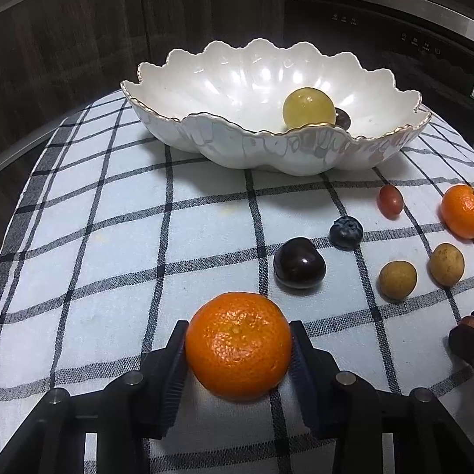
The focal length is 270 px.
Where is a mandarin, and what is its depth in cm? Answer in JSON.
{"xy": [238, 337], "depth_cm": 9.3}
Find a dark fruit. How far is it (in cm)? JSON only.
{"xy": [299, 264], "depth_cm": 13.2}
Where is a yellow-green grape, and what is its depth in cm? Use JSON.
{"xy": [306, 105], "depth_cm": 19.0}
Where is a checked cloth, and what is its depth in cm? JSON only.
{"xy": [126, 231], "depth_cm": 17.1}
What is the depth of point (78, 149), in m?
0.24
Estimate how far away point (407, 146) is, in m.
0.24
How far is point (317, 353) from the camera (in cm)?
9.3
